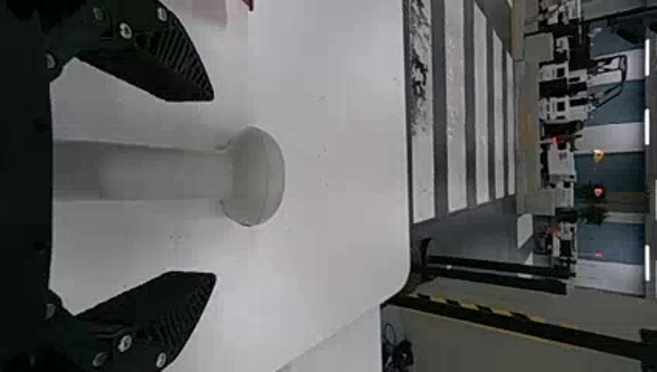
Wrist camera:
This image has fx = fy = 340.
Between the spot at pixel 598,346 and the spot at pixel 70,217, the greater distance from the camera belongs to the spot at pixel 598,346.
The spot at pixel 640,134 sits 424.0 inches from the camera.
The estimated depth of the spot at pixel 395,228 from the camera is 19.9 inches.
